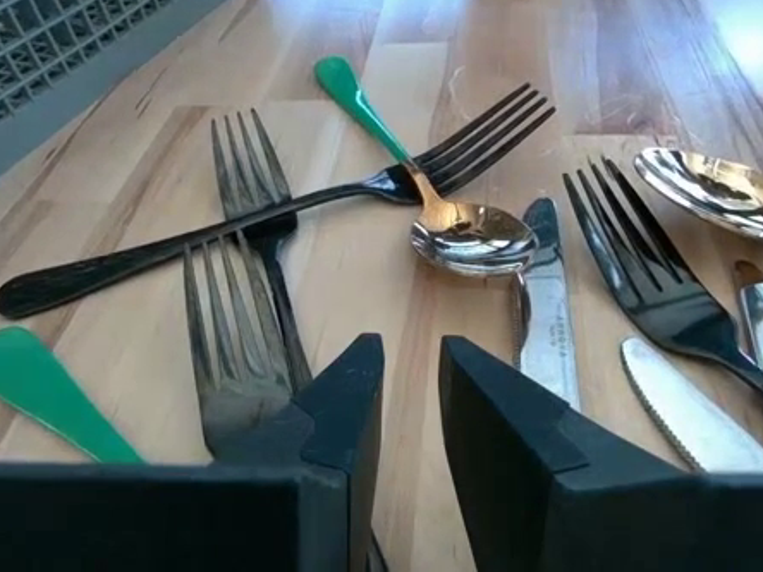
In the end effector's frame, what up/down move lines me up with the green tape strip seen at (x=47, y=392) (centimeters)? down 3.9
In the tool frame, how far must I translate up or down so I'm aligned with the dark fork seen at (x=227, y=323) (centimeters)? down 2.4
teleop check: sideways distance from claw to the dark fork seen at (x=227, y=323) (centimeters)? left 5.4
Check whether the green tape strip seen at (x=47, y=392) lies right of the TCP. nope
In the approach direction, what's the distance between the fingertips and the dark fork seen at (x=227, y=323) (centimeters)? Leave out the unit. 6.8
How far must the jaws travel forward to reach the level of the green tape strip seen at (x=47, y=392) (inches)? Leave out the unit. 2.0
